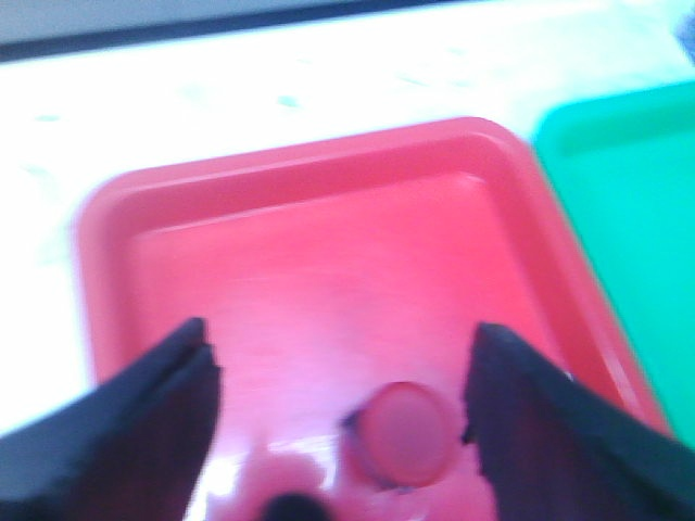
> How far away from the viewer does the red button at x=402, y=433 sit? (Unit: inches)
8.0 inches
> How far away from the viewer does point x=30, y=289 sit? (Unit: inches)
11.3 inches
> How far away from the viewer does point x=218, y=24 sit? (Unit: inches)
14.5 inches
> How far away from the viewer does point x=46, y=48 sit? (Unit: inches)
13.7 inches
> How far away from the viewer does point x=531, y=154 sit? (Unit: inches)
12.4 inches
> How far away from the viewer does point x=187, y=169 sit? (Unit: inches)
11.4 inches
